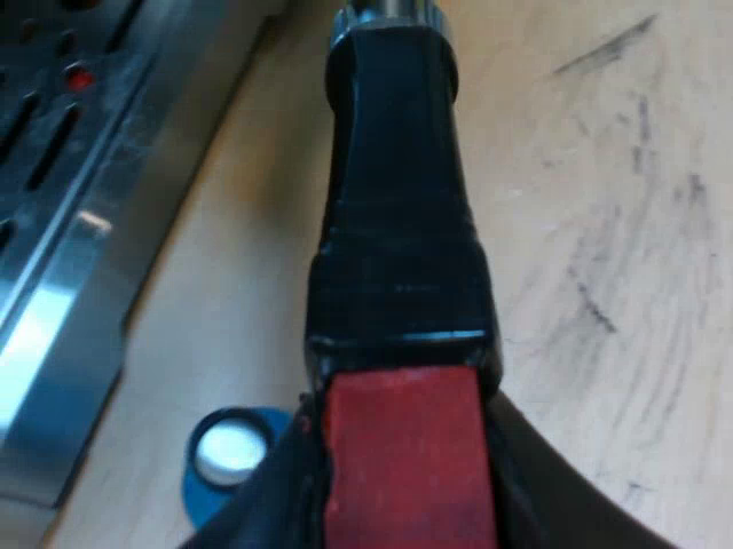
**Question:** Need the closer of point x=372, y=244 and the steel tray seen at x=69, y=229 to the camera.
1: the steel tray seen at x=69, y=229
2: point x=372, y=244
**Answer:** 2

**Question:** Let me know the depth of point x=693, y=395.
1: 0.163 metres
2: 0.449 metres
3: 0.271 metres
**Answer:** 3

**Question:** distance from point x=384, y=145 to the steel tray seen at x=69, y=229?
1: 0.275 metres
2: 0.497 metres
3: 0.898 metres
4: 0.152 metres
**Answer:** 4

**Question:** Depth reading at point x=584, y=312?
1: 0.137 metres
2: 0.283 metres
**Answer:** 2

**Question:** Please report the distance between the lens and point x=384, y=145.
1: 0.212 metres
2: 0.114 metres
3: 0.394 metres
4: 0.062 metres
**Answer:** 2

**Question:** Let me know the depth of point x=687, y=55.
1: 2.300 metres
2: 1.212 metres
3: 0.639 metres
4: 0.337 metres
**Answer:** 4

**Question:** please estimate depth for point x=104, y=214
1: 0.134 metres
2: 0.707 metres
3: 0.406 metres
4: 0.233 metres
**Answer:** 4

